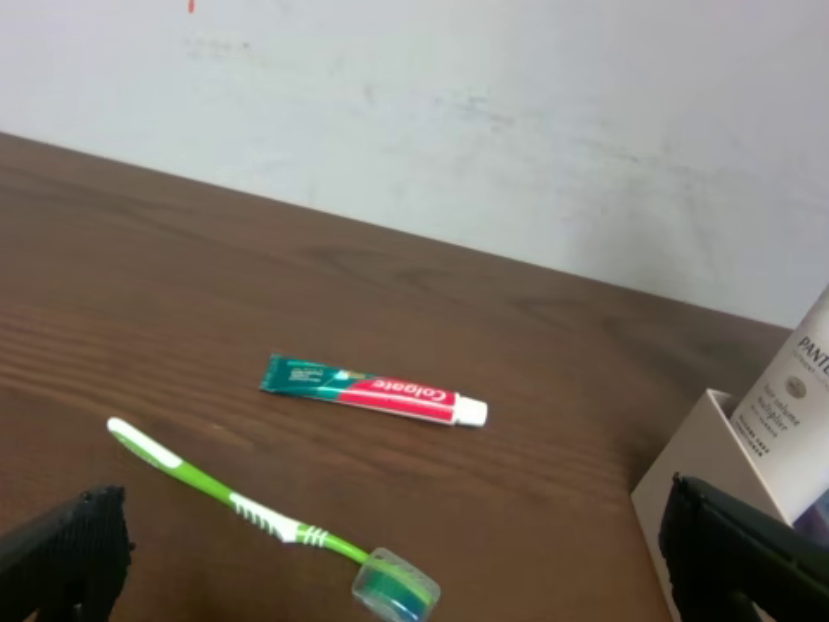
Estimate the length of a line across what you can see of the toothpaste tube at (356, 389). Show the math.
True size ≈ 14.7 cm
Opposite edges: (266, 371), (485, 417)
Size in pixels = √((485 − 266)² + (417 − 371)²) = 224 px
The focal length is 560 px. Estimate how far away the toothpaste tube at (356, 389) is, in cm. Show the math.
Distance = focal length × true size ÷ size in pixels = 560 × 14.7 ÷ 224 = 36.8 cm
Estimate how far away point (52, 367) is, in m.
0.33
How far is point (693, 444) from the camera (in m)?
0.30
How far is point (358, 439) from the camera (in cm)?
34.5
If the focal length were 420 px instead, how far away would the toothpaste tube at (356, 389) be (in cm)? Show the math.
Distance = focal length × true size ÷ size in pixels = 420 × 14.7 ÷ 224 = 27.6 cm
